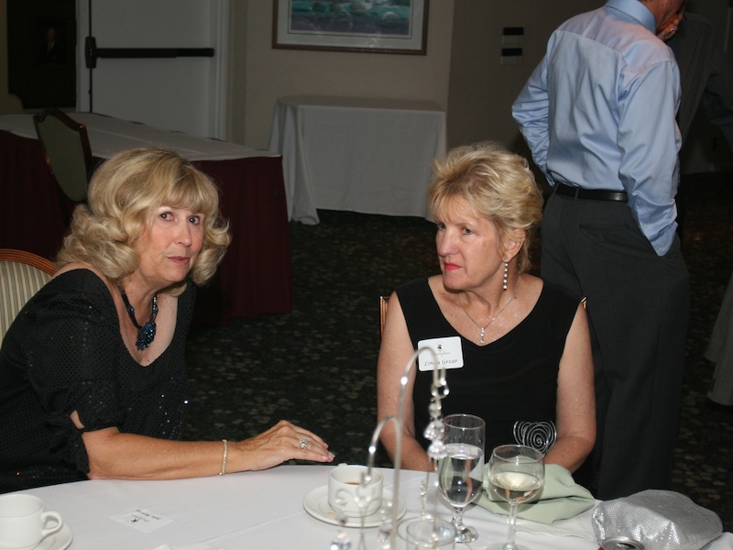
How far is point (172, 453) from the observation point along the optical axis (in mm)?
1655

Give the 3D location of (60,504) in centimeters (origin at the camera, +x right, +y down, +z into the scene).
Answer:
(-50, 37, 150)

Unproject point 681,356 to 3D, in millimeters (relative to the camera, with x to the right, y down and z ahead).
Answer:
(975, 251, 2897)

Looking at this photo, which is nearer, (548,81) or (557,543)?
(557,543)

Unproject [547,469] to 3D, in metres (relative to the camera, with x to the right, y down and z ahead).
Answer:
(0.30, 0.32, 1.55)

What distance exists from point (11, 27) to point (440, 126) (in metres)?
4.59

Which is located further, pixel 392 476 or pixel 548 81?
pixel 548 81

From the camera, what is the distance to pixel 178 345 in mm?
2052

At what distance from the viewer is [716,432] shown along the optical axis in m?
3.66

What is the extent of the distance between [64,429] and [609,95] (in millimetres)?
1883

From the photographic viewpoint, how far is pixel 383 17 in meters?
7.42

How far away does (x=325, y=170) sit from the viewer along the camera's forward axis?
6957 millimetres

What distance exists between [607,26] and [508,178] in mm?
1063

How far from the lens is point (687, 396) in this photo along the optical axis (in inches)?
159

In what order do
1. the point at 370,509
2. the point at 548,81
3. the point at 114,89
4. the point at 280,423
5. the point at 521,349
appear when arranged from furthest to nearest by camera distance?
the point at 114,89
the point at 548,81
the point at 521,349
the point at 280,423
the point at 370,509

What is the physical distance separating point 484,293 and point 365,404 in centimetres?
168

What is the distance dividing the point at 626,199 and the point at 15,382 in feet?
6.14

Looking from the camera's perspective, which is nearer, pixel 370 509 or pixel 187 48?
pixel 370 509

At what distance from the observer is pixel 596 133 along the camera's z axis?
2878 mm

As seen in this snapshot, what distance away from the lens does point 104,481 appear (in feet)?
5.27

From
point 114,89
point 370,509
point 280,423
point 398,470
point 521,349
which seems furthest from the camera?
point 114,89

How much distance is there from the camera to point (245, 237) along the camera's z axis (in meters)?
4.53

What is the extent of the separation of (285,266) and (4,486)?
2987 mm
